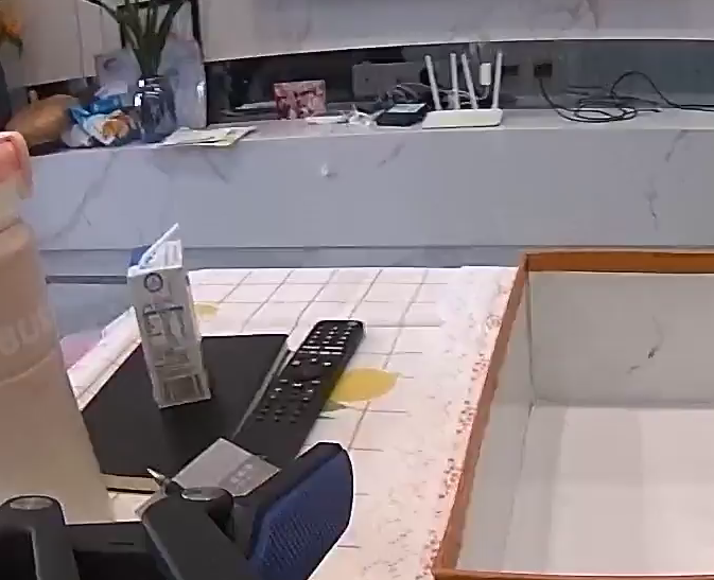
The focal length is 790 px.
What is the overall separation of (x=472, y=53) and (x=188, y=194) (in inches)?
31.44

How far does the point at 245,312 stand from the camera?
62.8 cm

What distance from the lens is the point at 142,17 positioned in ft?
6.728

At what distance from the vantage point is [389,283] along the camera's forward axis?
0.650m

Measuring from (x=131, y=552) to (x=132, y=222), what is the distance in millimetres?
2082

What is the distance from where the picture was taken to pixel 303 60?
205.2cm

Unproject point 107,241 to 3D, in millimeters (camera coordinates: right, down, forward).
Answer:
(-696, -128, 2126)

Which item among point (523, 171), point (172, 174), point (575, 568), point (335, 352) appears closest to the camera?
point (575, 568)

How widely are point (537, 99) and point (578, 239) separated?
1.321ft

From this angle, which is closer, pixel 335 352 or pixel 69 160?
pixel 335 352

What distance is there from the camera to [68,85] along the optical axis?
87.74 inches

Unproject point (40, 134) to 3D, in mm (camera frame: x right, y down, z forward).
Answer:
(-923, -425, 2123)

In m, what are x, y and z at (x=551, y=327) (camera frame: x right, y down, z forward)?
(0.116, 0.022, 0.467)

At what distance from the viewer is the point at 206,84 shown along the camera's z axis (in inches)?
80.75

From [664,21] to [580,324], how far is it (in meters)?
1.673

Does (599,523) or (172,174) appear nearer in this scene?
(599,523)

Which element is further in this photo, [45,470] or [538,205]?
[538,205]

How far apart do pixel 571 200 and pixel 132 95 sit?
1.210m

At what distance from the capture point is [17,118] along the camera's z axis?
219.8 cm

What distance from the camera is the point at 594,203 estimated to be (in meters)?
1.766

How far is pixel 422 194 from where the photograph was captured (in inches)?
73.36

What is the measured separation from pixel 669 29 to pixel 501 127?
0.557 m

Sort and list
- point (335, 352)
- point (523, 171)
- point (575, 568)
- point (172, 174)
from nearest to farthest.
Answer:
point (575, 568)
point (335, 352)
point (523, 171)
point (172, 174)
